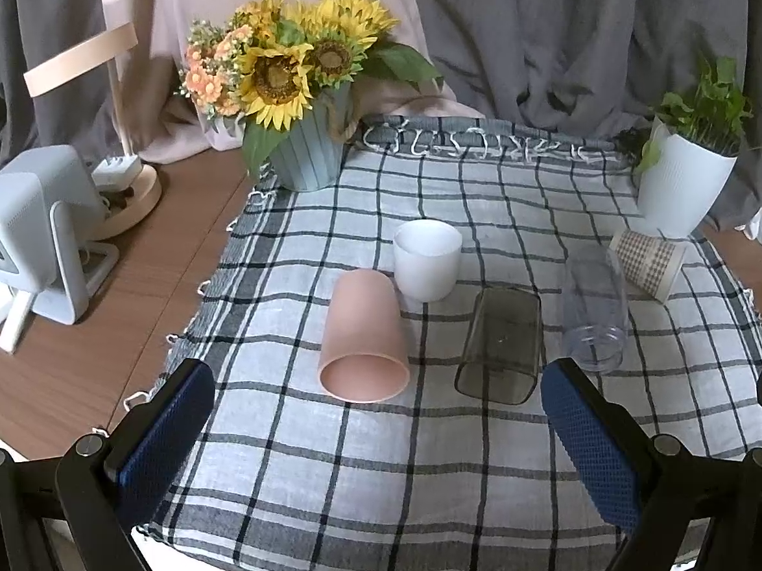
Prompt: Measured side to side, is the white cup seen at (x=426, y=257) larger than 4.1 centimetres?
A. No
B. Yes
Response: B.

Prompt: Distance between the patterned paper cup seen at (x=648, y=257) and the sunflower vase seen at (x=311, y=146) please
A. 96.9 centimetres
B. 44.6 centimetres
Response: B.

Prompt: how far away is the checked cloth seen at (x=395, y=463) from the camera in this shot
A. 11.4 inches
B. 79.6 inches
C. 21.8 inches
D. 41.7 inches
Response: A.

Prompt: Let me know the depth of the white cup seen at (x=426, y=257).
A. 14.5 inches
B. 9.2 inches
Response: A.

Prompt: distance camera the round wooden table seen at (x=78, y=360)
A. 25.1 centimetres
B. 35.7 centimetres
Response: B.

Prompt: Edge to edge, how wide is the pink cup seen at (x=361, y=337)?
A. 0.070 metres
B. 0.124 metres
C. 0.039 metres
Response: A.

